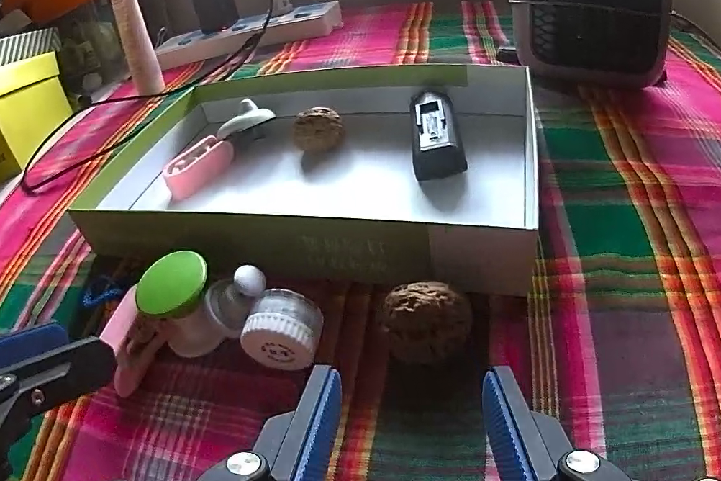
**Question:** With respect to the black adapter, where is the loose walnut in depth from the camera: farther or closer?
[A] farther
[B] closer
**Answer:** B

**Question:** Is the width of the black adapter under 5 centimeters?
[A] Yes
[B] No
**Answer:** A

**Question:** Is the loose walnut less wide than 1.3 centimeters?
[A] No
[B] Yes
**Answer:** A

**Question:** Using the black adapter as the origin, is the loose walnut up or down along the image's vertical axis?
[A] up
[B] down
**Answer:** B

